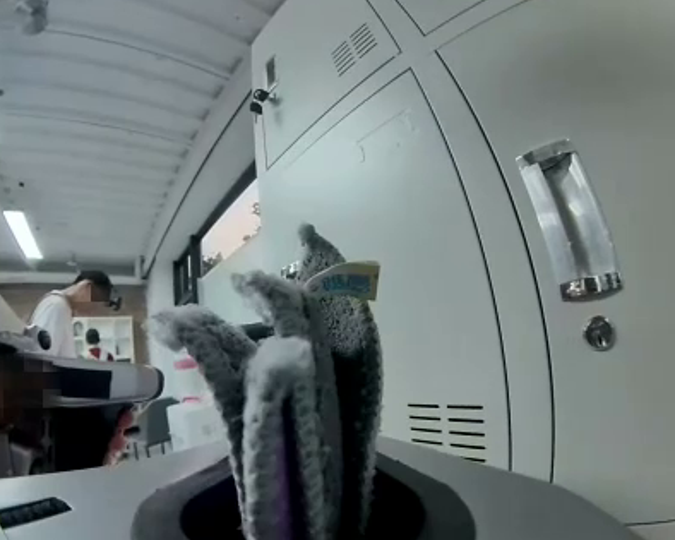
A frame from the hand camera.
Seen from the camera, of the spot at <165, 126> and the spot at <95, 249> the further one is the spot at <95, 249>.
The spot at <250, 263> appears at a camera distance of 1.95 m.
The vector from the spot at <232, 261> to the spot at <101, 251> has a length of 2.68 m.
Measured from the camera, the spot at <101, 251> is 2.98 m away.
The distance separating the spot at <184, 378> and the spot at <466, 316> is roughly 1.50 m.
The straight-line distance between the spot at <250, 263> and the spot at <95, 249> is 3.01 m.
